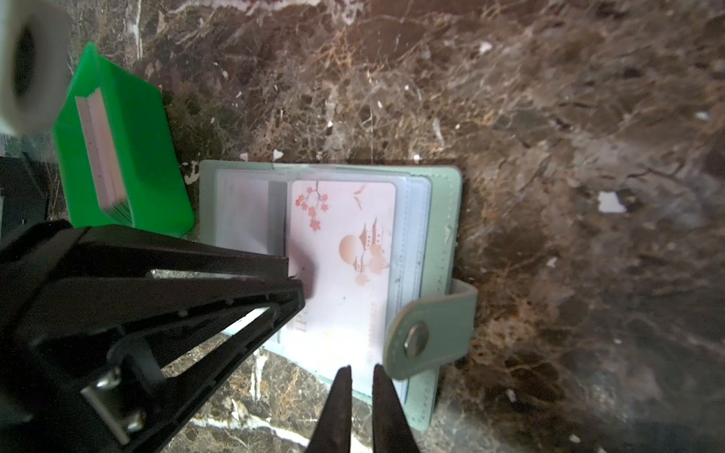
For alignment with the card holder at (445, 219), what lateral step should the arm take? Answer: right by 3.5cm
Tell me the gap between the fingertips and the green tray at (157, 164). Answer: 18.9cm
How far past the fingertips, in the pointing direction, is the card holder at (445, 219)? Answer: 3.0cm
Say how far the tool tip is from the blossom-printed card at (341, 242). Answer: 5.5cm
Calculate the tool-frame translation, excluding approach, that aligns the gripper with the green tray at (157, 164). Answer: left by 13.9cm / up by 4.9cm
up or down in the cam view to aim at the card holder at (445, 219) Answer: up
